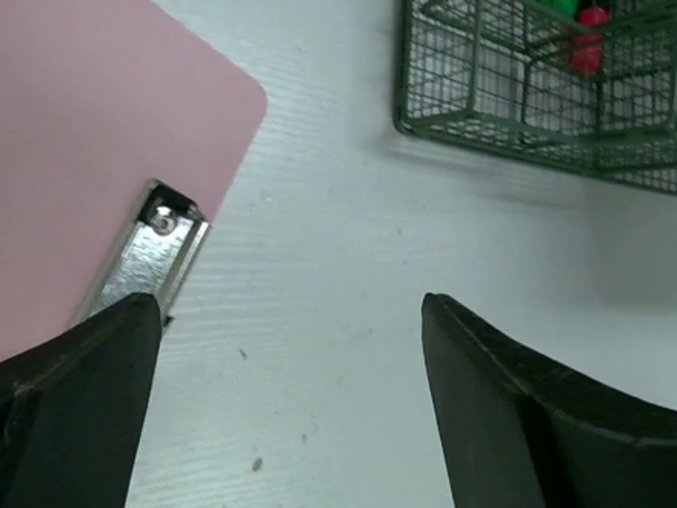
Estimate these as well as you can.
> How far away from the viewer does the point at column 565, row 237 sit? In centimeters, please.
About 38.6 centimeters.
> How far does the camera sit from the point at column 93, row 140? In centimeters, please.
About 20.9 centimeters.
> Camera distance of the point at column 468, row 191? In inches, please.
About 13.0 inches.
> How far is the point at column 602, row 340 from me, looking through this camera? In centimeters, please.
About 41.2 centimeters.
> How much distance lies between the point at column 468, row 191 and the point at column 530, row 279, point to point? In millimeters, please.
About 73 millimeters.
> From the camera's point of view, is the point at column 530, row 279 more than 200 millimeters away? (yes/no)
Yes.
